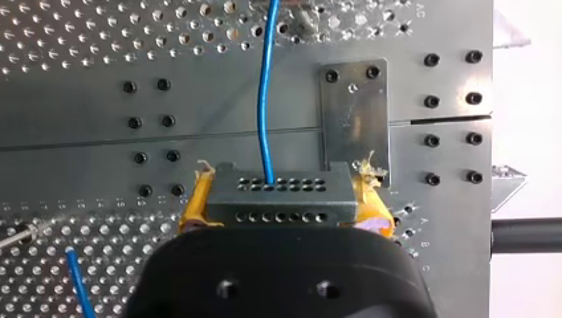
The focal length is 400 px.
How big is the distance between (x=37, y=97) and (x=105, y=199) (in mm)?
108

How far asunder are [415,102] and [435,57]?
35mm

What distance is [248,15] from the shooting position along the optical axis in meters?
0.313

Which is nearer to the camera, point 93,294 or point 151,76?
point 151,76

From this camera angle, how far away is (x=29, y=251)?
1.274 feet

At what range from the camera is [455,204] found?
31.4 cm

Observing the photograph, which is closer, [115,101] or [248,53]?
[248,53]

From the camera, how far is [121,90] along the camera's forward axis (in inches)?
13.46

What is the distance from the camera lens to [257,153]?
13.09 inches

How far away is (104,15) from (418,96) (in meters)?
0.264

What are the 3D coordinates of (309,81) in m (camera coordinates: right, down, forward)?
(0.024, -0.065, 0.315)

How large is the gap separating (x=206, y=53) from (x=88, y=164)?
150 millimetres

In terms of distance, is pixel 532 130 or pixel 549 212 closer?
pixel 532 130

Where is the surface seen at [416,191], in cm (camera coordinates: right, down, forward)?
(10.9, 2.2, 31.6)

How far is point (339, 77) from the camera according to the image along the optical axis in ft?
1.003

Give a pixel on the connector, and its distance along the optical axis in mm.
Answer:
(276, 191), 113 mm

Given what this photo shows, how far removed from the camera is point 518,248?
340mm

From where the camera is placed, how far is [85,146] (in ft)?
1.173
